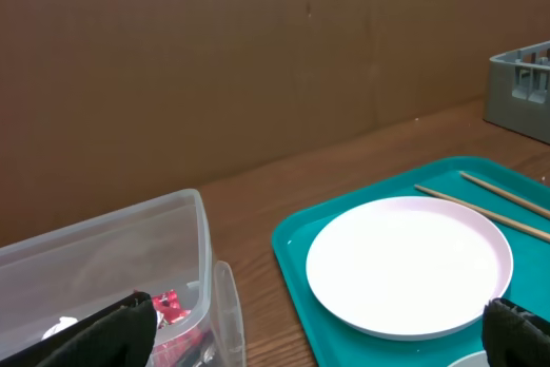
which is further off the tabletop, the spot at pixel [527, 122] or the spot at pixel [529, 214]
the spot at pixel [527, 122]

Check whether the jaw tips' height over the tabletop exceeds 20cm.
no

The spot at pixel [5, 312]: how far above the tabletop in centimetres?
approx. 3.9cm

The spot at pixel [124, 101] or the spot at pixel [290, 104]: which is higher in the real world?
the spot at pixel [124, 101]

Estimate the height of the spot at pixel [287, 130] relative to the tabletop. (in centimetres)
approx. 4.9cm

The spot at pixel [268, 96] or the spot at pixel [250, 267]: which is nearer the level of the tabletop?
the spot at pixel [250, 267]

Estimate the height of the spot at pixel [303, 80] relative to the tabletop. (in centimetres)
approx. 12.6cm

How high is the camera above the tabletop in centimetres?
approx. 24.4cm

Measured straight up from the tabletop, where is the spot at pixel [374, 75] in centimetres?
approx. 10.3cm

